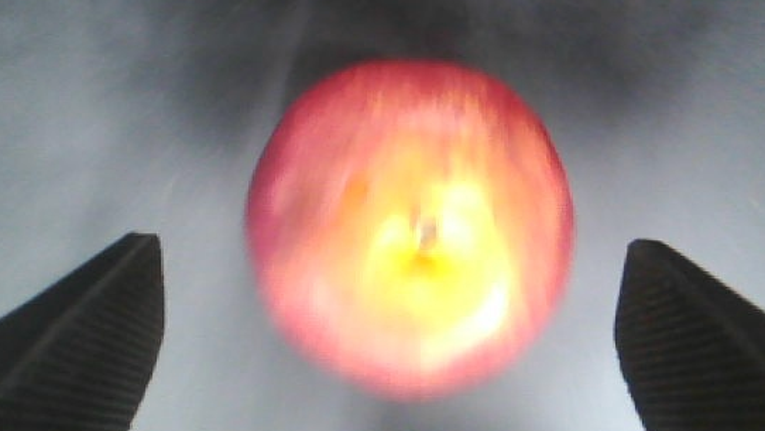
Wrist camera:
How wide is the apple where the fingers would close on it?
0.079 m
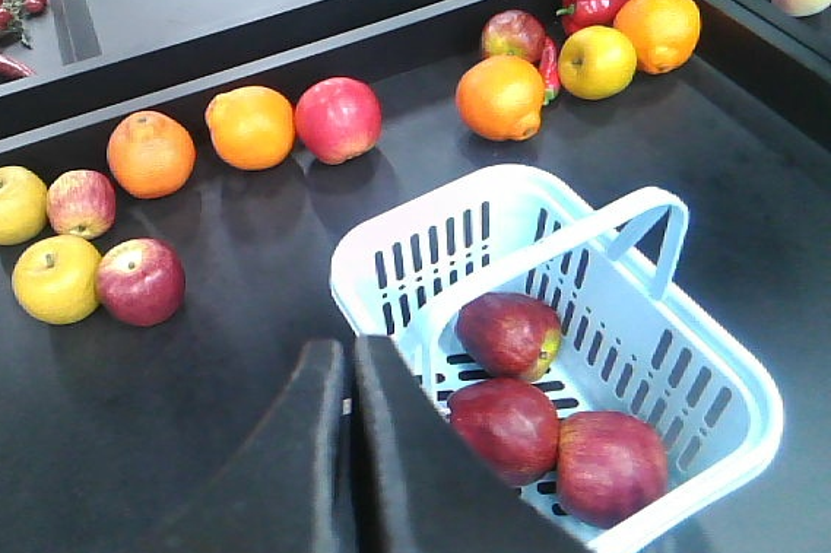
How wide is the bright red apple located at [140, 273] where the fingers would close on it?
0.076 m
